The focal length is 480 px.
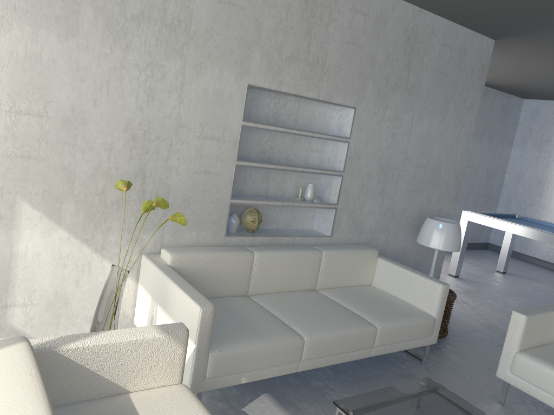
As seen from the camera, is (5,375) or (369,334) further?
(369,334)

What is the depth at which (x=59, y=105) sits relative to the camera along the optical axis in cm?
241

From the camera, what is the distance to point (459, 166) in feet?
14.4

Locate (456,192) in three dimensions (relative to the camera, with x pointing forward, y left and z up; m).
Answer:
(4.44, -1.66, 0.14)

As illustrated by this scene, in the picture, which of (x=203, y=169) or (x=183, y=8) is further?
(x=203, y=169)

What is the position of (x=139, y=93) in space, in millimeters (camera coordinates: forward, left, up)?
(2620, 749, 622)

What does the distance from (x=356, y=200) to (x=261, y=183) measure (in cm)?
79

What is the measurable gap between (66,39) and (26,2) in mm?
222

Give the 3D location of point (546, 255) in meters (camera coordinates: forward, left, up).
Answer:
(7.28, -4.08, -0.73)

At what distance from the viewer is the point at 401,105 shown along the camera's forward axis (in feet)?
12.4

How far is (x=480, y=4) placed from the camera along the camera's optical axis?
3330mm

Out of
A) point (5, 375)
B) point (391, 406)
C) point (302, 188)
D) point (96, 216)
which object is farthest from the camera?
point (302, 188)

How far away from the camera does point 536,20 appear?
11.4 ft

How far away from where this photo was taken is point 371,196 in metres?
3.83

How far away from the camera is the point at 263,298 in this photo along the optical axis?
303cm

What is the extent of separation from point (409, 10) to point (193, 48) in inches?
70.5

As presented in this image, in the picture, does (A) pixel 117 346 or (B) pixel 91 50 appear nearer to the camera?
(A) pixel 117 346

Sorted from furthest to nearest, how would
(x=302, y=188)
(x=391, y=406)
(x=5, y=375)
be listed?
(x=302, y=188) → (x=391, y=406) → (x=5, y=375)

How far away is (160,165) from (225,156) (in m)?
0.43

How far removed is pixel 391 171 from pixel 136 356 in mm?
2673

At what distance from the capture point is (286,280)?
3206 mm

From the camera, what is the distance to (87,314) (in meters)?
2.75

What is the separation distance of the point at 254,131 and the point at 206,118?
523mm
